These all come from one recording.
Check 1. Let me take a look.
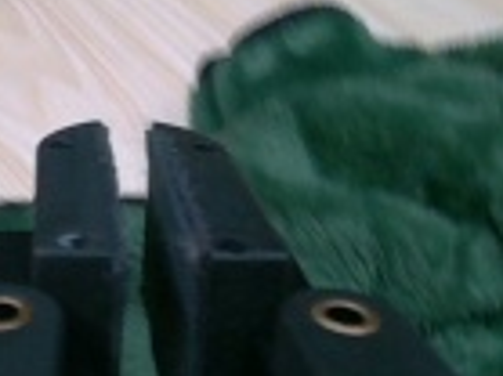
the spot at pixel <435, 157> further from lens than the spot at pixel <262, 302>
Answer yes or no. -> yes
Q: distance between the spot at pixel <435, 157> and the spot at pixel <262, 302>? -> 0.125 metres
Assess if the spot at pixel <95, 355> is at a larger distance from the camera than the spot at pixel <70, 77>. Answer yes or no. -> no
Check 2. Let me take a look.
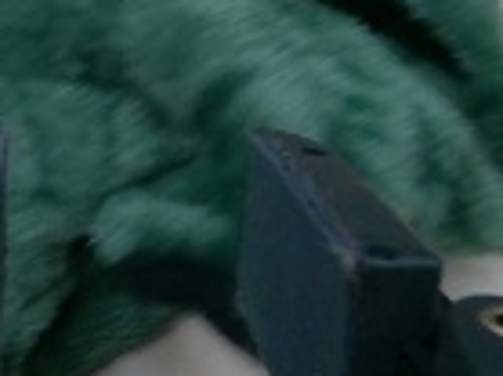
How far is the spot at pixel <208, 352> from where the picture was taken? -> 0.186 metres
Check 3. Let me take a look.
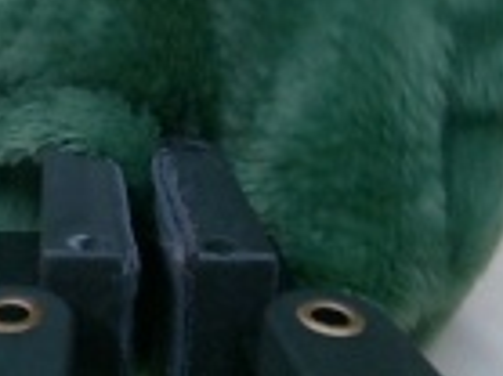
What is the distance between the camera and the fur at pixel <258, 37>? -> 0.106 metres
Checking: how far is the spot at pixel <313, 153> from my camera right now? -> 0.101 metres
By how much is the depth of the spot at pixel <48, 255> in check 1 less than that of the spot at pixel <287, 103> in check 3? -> 0.028 metres
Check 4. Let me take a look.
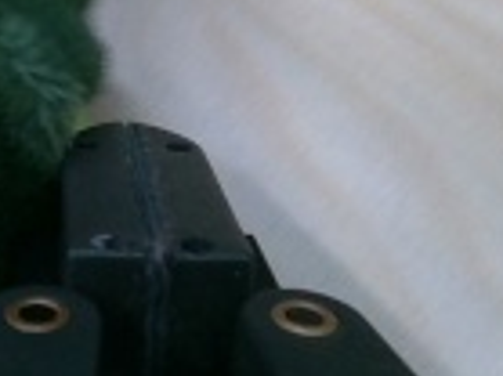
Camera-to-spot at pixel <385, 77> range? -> 0.146 metres
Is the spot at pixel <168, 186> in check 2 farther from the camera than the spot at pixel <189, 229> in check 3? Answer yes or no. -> yes
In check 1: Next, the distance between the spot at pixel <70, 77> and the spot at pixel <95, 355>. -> 0.213 metres
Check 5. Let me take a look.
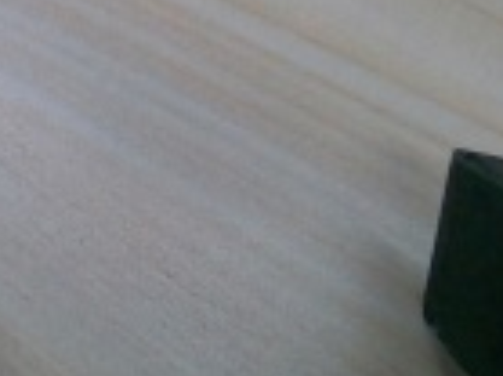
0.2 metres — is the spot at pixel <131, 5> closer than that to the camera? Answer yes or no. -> yes
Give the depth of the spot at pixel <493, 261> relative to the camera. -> 0.086 metres
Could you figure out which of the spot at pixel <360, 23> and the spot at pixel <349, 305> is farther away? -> the spot at pixel <360, 23>
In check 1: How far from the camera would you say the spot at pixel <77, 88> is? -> 0.273 metres
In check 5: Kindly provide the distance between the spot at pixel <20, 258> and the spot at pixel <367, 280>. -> 0.047 metres
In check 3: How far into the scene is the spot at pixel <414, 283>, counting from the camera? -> 0.105 metres
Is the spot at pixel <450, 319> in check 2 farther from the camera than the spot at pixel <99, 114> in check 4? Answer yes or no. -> no
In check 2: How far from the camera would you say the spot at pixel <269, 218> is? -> 0.093 metres
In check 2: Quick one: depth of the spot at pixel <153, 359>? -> 0.184 metres
